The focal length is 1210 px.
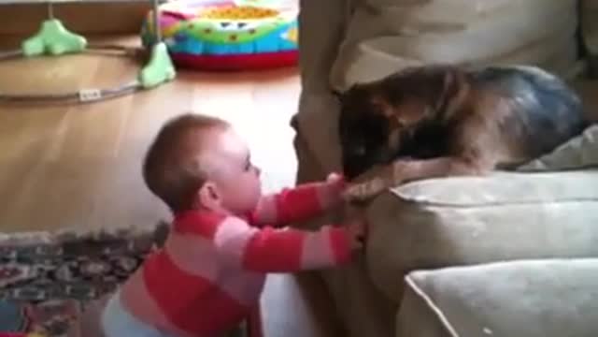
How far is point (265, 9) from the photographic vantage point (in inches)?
176

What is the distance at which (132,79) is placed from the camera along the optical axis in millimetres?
4086

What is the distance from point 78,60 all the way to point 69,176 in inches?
47.6

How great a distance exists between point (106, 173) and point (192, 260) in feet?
4.41

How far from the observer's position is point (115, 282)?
2.55 metres

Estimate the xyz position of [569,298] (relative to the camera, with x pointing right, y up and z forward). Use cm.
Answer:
(28, -13, 124)

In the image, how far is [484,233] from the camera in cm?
143

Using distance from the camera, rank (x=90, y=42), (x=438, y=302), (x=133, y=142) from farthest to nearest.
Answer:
(x=90, y=42) > (x=133, y=142) > (x=438, y=302)

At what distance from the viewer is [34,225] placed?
2.86 meters

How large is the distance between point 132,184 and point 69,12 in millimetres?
1696

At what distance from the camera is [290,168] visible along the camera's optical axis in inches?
128

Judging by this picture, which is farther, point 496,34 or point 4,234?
point 4,234

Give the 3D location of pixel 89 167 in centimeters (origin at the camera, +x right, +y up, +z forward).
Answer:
(-57, 0, 329)

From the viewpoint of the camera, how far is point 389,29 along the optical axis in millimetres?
2234

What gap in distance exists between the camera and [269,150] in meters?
3.42

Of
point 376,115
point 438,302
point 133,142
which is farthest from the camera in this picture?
point 133,142

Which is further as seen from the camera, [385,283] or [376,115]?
[376,115]

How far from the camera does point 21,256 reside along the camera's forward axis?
2.67 metres

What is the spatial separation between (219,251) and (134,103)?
6.56 ft

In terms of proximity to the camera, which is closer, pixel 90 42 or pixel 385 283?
pixel 385 283

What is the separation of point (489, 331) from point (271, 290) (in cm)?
136

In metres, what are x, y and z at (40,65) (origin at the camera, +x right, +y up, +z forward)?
(-0.91, 0.36, 4.26)

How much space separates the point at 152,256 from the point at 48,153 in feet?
4.75
